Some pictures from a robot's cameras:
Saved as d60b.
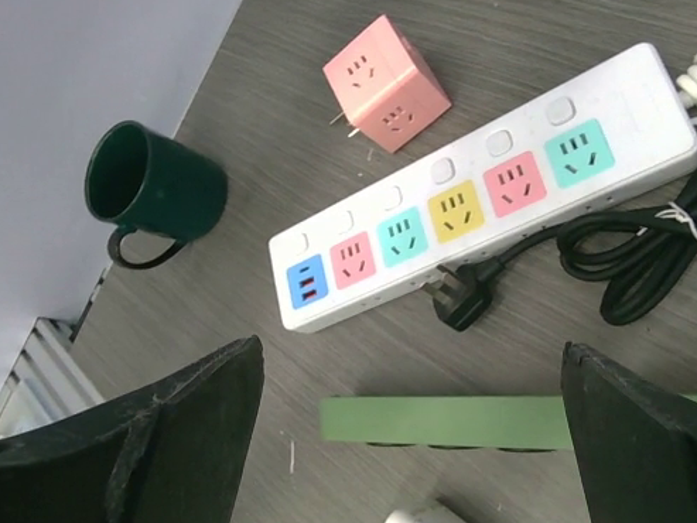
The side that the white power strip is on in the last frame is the right.
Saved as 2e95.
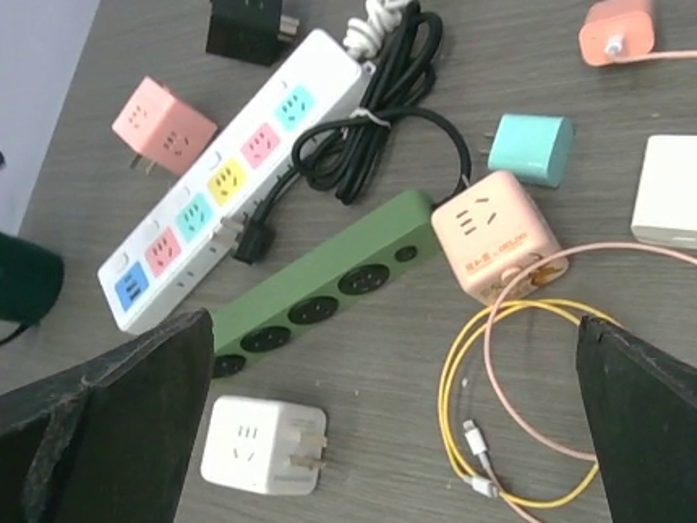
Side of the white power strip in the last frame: left.
